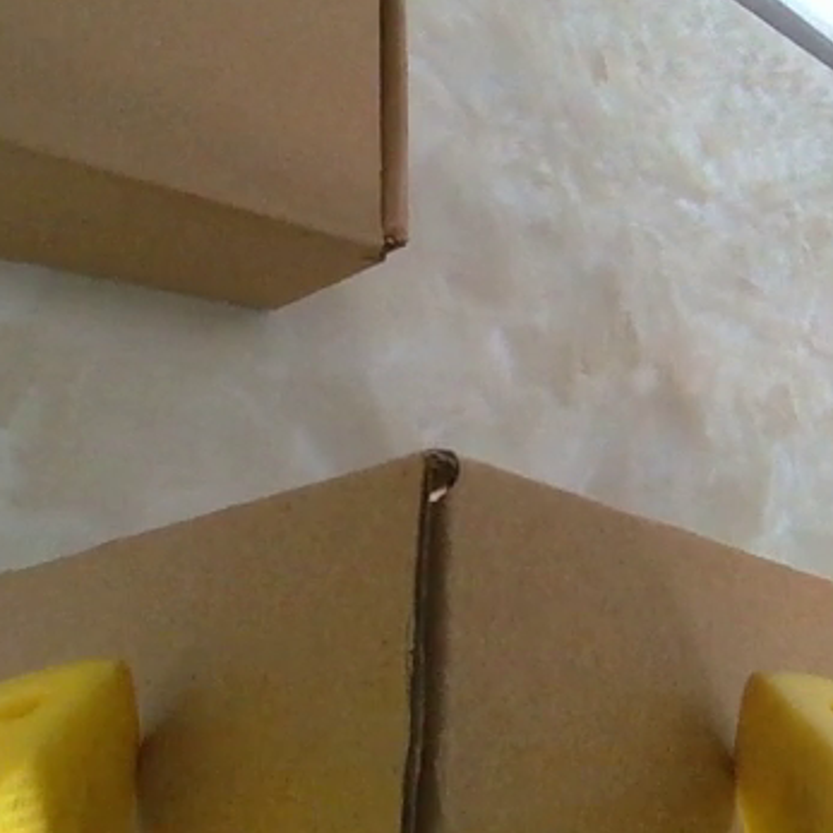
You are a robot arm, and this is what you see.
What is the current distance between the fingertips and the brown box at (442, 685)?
0.9 inches.

